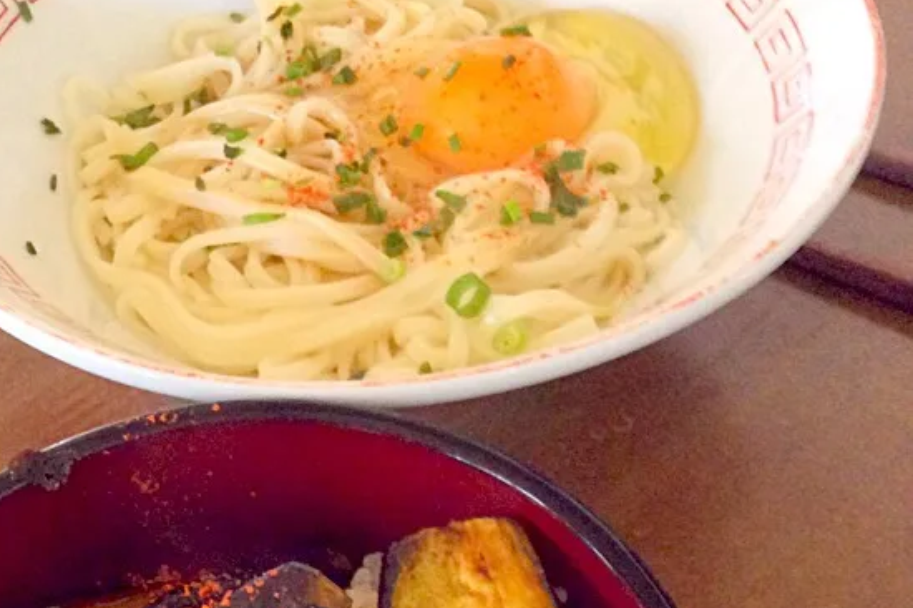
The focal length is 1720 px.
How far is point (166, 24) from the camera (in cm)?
40.0
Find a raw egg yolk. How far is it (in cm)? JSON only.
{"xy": [493, 103], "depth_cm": 37.5}
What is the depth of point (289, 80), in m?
0.389
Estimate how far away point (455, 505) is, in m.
0.279
